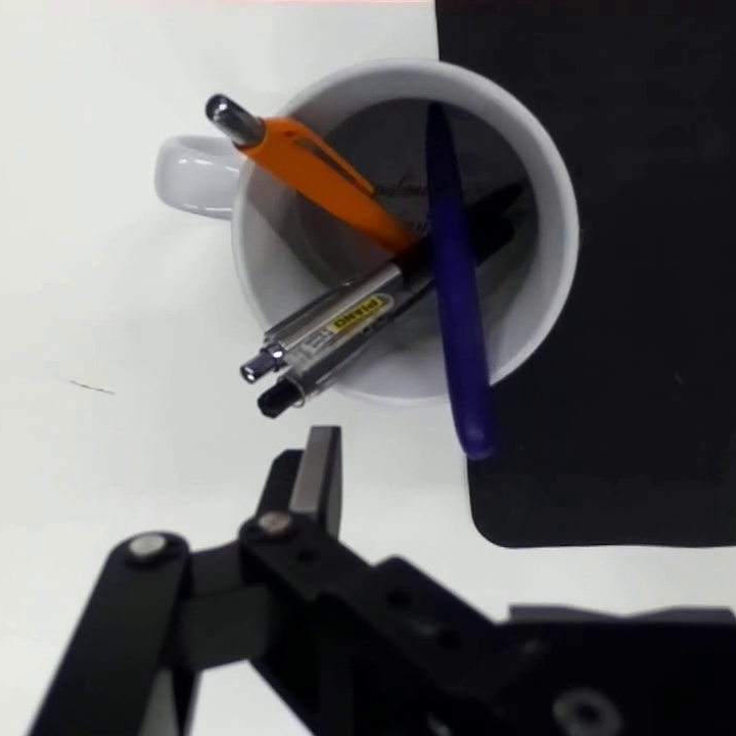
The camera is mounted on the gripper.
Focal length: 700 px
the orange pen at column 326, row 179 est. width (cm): 1.4
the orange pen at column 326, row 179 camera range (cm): 18.1
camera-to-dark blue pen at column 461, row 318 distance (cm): 18.4
